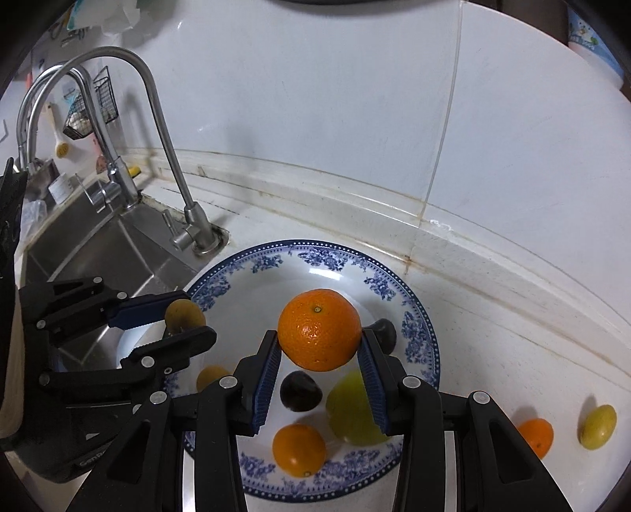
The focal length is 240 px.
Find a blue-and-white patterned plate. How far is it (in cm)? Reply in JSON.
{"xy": [418, 315], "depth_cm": 18.3}
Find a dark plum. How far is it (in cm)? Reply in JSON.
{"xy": [300, 390], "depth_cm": 13.8}
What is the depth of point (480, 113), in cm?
11.6
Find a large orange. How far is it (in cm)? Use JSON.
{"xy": [320, 329], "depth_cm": 10.1}
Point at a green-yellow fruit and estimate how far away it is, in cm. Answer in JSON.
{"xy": [351, 414], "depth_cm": 11.3}
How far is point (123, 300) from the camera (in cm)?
11.2
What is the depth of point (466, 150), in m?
0.143
